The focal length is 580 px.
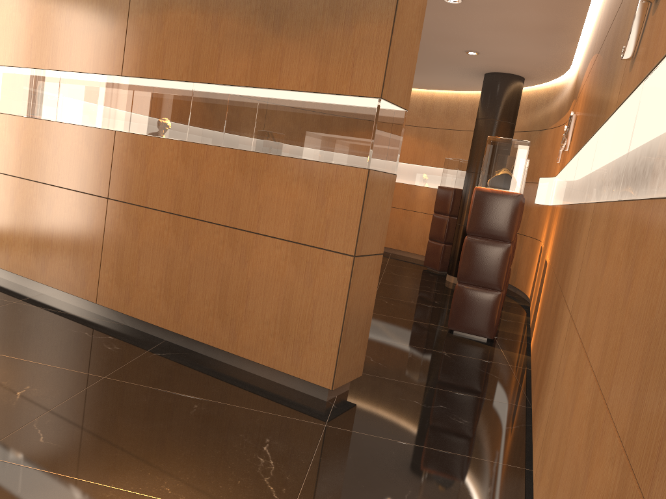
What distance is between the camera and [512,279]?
9.29 metres

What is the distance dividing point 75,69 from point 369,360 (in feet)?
10.7

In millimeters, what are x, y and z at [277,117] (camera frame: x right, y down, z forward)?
(-349, -831, 3622)

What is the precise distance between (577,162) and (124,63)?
3443mm

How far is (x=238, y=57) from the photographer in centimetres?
375

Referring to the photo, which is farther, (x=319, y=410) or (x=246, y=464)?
(x=319, y=410)

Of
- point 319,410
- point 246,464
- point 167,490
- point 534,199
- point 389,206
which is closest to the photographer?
point 167,490

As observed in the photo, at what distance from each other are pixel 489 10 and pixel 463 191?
360cm

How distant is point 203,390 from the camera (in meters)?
3.44

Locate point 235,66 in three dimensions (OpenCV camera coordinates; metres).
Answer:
(-0.64, -1.19, 3.76)

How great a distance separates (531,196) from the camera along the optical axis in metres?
9.08

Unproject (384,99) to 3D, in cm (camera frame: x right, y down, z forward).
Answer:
(30, -86, 331)

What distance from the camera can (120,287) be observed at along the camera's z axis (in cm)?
436

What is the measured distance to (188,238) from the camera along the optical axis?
4012 millimetres

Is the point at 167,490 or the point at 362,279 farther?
the point at 362,279

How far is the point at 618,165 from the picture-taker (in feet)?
6.85

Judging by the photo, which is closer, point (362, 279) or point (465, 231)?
point (362, 279)

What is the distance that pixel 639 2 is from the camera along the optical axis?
206cm

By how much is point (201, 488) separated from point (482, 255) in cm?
395

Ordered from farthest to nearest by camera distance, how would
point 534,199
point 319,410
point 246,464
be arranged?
1. point 534,199
2. point 319,410
3. point 246,464

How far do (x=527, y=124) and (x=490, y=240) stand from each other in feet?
15.1

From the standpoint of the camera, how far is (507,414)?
385cm

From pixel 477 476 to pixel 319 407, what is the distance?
1.00 m
